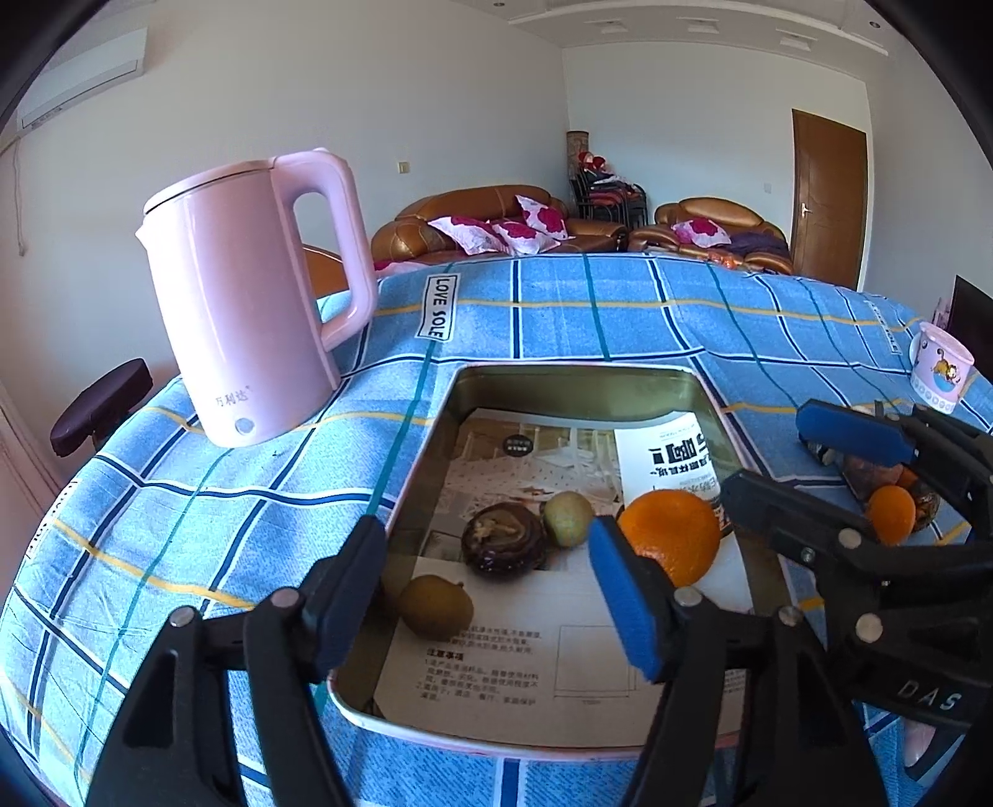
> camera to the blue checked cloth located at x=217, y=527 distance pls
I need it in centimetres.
18.5 cm
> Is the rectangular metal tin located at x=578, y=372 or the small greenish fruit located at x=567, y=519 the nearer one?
The small greenish fruit
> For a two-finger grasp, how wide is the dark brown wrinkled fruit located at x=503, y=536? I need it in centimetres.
3.7 cm
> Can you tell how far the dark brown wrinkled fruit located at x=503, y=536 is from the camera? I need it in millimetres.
153 mm
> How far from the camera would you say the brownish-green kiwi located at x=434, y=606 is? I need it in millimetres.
133 mm
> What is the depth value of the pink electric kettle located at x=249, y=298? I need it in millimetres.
224 mm
